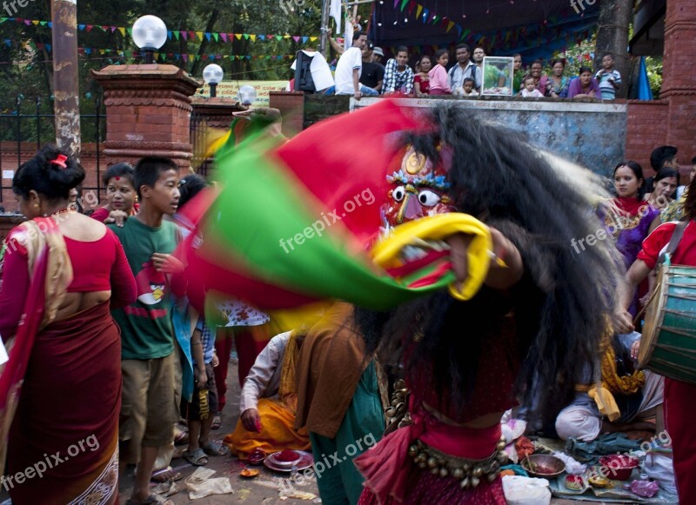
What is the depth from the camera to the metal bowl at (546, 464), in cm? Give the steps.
Edges: (521, 464), (565, 467)
Real size across the view ≈ 32.1 cm
Size in the image = √((565 − 521)² + (467 − 464)²) = 44 px
Focal length ≈ 650 px
Depth = focal length × real size ÷ size in the image = 650 × 32.1 ÷ 44 = 474.2 cm
